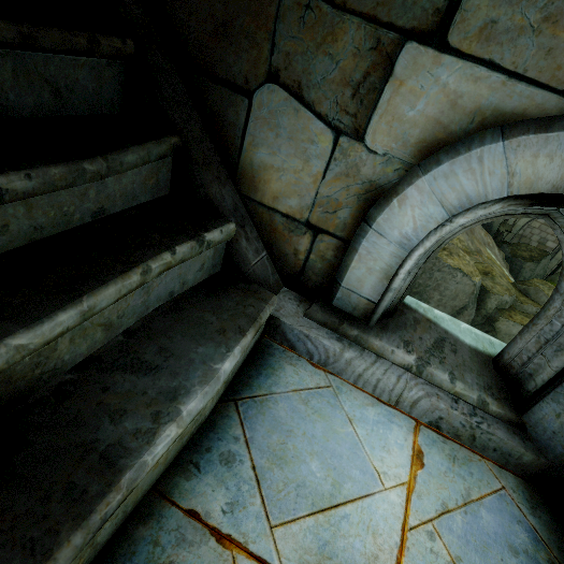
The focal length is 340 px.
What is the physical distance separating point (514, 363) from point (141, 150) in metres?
2.05

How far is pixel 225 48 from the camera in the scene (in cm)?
163

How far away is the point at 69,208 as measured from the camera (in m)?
1.22

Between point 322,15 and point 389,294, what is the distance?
4.02 ft

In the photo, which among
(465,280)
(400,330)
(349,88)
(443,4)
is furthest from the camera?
(465,280)

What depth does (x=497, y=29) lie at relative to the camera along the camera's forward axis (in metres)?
1.22

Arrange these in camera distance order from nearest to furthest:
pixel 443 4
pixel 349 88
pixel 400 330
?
pixel 443 4 < pixel 349 88 < pixel 400 330

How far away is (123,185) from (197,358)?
0.75 meters

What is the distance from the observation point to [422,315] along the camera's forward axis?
82.8 inches

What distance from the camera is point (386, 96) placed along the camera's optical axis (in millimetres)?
1439

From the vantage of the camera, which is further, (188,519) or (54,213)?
(54,213)

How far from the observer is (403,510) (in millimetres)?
1277

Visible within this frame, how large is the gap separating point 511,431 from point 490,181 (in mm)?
1157

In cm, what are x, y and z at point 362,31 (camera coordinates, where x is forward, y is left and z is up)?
(138, -32, 98)

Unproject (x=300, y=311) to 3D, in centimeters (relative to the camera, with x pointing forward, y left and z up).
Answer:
(185, -10, -16)

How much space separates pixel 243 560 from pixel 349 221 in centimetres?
143

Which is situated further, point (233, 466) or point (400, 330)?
point (400, 330)

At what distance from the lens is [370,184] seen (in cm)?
161

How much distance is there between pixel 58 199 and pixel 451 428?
1885 millimetres

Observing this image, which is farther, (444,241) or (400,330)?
(400,330)

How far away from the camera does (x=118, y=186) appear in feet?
4.52

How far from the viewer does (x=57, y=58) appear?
125 centimetres

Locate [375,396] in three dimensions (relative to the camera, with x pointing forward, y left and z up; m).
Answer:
(1.71, -0.47, -0.59)
